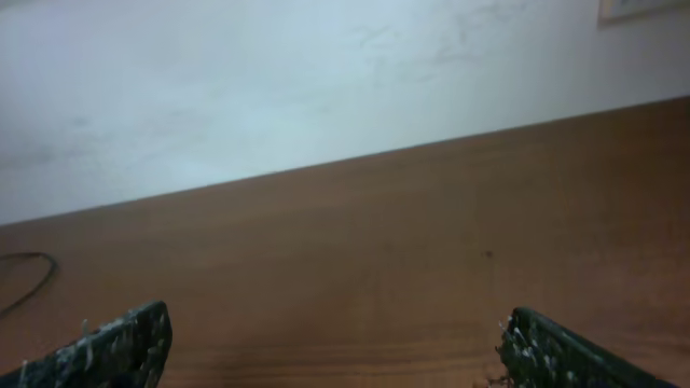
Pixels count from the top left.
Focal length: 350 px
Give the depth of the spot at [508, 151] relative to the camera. 52.3 centimeters, roughly.
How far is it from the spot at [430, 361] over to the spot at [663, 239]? ~24.3 centimeters
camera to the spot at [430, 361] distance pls Roughly 26.3 centimeters.
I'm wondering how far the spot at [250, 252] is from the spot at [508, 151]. approx 39.9 centimeters
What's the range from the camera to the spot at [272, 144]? 63.6 centimeters.
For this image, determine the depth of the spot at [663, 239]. Roughly 31.1 centimeters from the viewpoint.
